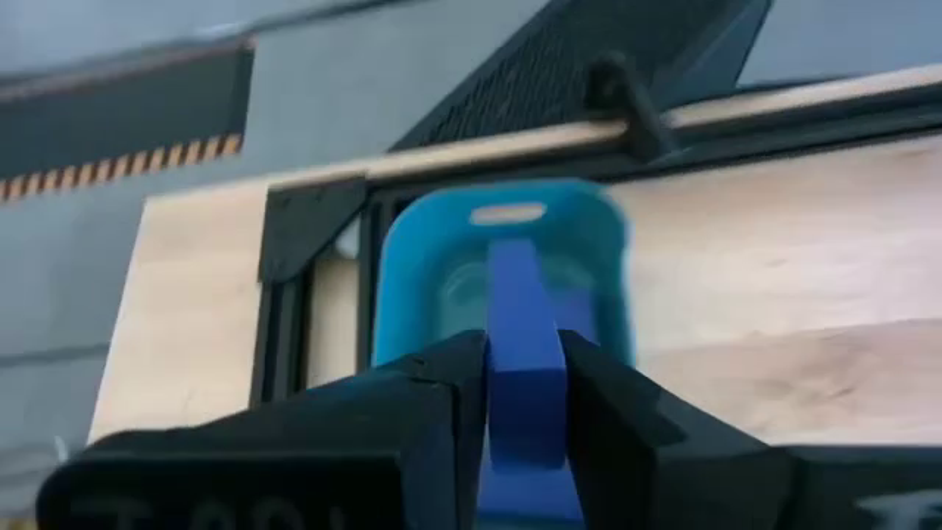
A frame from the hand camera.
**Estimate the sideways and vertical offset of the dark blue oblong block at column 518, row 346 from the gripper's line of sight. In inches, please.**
left: 0.1, up: 0.4

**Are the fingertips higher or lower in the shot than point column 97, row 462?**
higher

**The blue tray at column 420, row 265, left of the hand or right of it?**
left

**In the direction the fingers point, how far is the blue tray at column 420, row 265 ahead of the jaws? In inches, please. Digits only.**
4.7

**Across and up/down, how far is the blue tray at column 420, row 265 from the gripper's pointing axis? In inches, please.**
left: 1.5, down: 0.8

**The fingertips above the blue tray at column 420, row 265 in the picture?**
no

